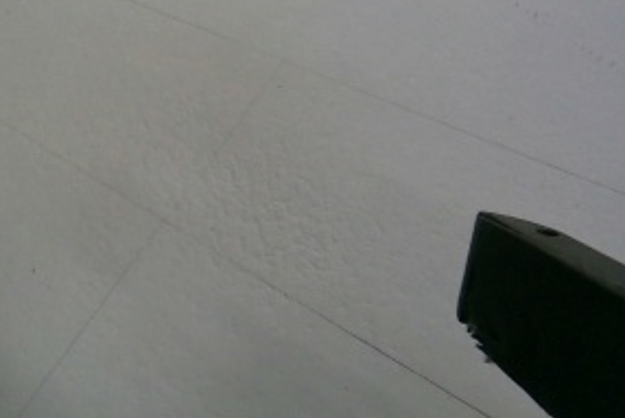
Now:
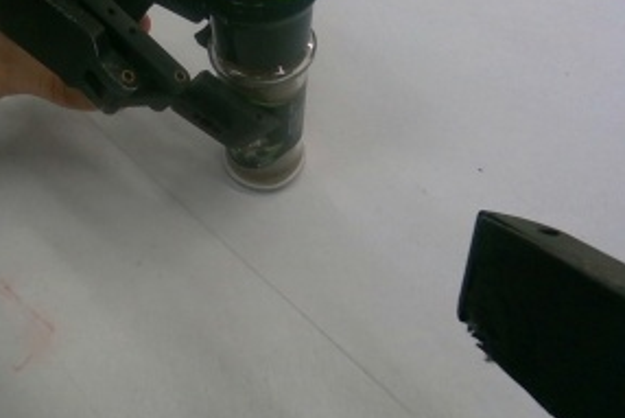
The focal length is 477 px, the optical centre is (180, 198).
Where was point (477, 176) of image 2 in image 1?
out of view
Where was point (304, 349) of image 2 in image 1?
[149, 28]
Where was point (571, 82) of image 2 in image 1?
out of view
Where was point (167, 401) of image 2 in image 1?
[44, 89]
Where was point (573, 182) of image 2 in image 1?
out of view
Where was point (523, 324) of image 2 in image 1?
on the gripper
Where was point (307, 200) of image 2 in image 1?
out of view
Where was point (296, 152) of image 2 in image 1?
out of view
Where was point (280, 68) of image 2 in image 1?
out of view
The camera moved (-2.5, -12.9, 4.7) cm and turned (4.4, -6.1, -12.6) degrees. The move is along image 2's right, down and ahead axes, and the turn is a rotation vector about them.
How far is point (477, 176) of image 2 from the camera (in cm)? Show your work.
Match in image 1: out of view, so can't triangulate
Estimated depth ≈ 23.0 cm
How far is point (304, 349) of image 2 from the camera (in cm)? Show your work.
Match in image 1: (149, 28)
Lens distortion: small
Without the rotation = (149, 28) rotated by (-4.4, 6.1, 12.6) degrees = (233, 71)
Disparity in y = 71 − 349 = -278 px
Pixels from centre = 71 − 198 = -127 px
Depth = (focal length × move down − pixels from centre × move ahead) ÷ disparity = (477 × (-12.9) − (-127) × 4.7) ÷ (-278) = (-6153.3 − (-596.9)) ÷ (-278) = -5556.4 ÷ (-278) = 20.0 cm
